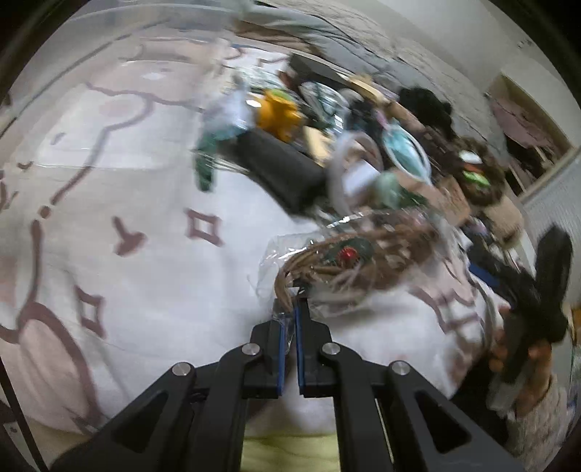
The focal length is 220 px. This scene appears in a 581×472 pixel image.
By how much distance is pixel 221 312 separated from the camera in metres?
0.127

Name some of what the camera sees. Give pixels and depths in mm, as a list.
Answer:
- patterned white cloth [145, 291]: 114 mm

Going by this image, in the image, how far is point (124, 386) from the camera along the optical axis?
0.275ft

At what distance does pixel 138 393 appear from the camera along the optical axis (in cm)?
8.6

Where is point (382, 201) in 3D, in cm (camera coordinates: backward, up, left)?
(-21.2, 4.8, -9.7)

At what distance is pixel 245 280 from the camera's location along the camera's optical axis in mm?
144

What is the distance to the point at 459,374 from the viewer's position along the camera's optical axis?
0.516 feet

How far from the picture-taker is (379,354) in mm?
147

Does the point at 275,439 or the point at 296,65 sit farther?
the point at 296,65

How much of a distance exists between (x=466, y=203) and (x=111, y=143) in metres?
0.500

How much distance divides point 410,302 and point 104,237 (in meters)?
0.259

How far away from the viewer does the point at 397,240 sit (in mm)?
124

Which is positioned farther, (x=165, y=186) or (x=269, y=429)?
(x=165, y=186)

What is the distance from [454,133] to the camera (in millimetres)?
304

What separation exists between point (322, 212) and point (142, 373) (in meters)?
0.193

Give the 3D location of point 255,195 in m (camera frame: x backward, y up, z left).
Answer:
(-0.188, 0.046, 0.028)

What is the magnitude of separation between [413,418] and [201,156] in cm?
21.7
